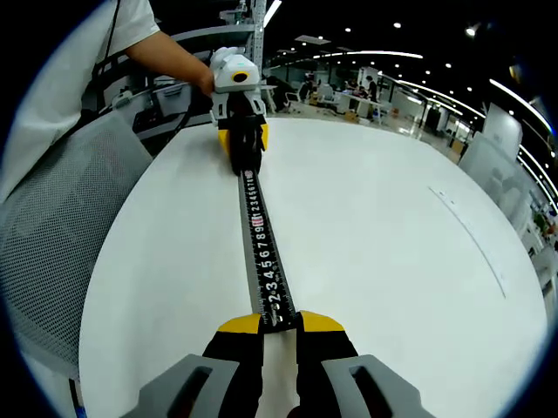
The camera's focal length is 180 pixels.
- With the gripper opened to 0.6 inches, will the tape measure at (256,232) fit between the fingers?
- no
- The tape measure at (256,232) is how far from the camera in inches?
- approximately 7.2 inches
